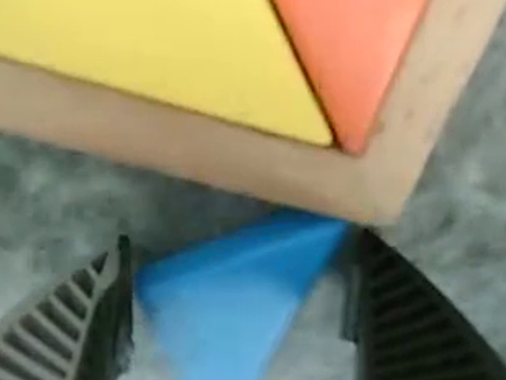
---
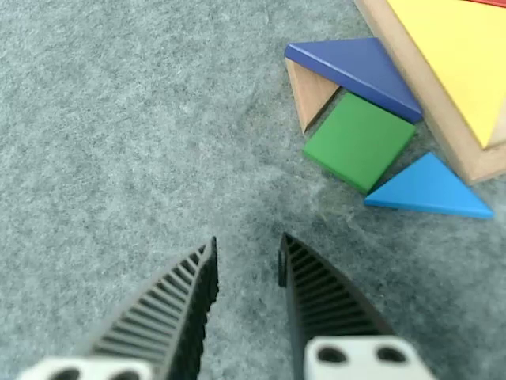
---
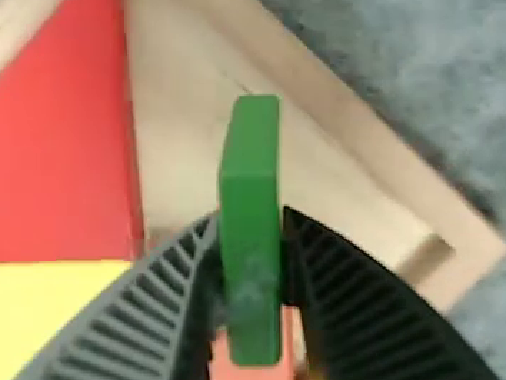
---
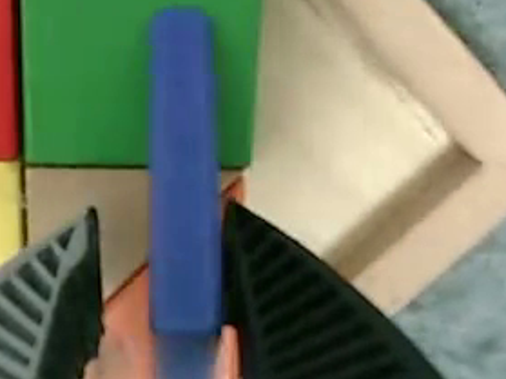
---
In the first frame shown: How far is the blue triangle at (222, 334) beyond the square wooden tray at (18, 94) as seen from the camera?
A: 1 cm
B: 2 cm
B: 2 cm
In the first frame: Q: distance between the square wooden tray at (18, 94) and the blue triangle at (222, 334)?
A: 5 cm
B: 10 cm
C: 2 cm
A: 5 cm
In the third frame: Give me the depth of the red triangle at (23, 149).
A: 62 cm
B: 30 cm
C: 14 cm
C: 14 cm
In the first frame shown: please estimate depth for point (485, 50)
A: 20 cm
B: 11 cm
B: 11 cm
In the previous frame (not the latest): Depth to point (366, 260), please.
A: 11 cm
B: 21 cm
A: 11 cm
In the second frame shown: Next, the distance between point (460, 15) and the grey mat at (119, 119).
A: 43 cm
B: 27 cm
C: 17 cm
C: 17 cm
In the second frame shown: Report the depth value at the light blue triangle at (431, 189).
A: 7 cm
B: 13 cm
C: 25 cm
B: 13 cm
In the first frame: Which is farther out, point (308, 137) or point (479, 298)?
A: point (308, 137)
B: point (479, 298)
B: point (479, 298)
